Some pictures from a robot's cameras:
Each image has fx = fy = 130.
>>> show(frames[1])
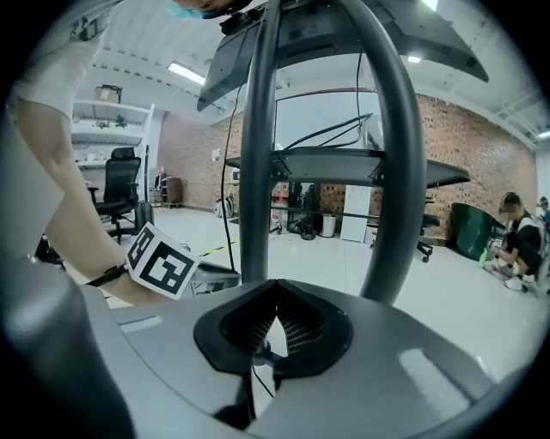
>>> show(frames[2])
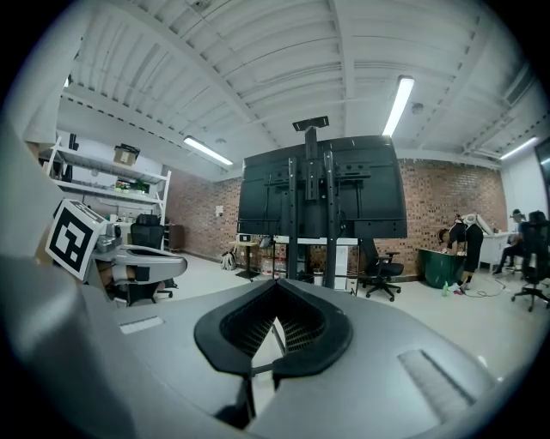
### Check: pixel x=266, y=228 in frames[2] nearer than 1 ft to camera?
No

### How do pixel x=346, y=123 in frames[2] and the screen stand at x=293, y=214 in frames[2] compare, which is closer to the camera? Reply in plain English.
I'd say the screen stand at x=293, y=214 in frames[2].

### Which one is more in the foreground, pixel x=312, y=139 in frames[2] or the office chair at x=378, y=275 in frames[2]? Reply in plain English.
Pixel x=312, y=139 in frames[2] is closer.

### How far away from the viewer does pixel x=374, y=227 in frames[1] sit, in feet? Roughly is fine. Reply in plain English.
4 ft or so.

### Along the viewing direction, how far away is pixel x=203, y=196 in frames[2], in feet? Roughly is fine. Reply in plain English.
About 13 ft from the camera.

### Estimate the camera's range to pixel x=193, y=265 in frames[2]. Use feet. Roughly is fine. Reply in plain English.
The camera is 10 ft from pixel x=193, y=265 in frames[2].

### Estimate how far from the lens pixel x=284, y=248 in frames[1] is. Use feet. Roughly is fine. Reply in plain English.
It's about 4 ft away.

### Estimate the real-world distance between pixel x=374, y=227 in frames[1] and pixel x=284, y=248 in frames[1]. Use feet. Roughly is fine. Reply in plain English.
Roughly 4 ft in a straight line.

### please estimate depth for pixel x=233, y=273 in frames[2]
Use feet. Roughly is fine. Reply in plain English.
Around 9 ft.

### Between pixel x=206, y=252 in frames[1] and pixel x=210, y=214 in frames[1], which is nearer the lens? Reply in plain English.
Pixel x=206, y=252 in frames[1] is the nearer one.

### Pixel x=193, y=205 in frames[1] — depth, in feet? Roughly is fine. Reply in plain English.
12 ft or so.

